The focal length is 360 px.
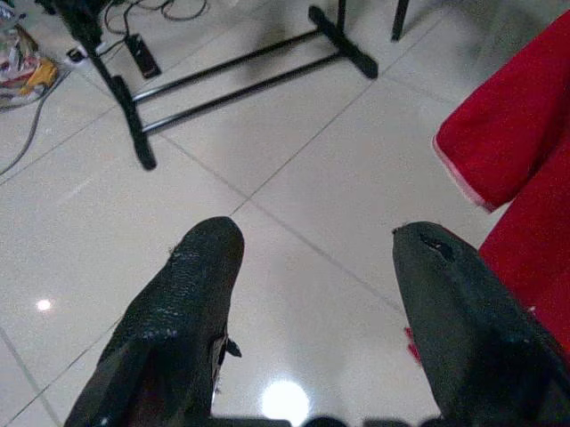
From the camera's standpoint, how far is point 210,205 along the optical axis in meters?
0.871

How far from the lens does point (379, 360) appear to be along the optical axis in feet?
2.182

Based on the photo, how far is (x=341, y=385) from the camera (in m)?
0.649

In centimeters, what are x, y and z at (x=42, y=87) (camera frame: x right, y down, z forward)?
(-75.5, -39.2, 111.8)

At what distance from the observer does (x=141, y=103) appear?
1.081 m

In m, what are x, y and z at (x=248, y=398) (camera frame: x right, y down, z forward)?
(-0.066, 0.335, 0.650)

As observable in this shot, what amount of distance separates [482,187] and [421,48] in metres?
0.976

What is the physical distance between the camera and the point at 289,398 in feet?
2.118

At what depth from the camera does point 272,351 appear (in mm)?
689

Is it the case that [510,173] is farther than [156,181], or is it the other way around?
[156,181]

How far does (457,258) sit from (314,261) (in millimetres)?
710

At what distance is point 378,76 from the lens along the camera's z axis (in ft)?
3.457

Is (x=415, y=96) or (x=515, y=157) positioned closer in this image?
(x=515, y=157)

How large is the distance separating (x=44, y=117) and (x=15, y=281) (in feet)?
1.746

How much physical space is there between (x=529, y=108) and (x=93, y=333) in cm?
80.7

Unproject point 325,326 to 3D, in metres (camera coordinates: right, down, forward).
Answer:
(0.078, 0.222, 0.705)

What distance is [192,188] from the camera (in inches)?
35.40

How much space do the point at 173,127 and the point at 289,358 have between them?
0.693 meters

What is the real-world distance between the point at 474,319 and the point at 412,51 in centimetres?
121.5

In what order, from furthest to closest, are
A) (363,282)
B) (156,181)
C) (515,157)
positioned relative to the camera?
(156,181) > (363,282) > (515,157)

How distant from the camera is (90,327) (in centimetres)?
74.1

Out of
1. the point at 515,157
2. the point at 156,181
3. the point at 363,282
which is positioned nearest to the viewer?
the point at 515,157
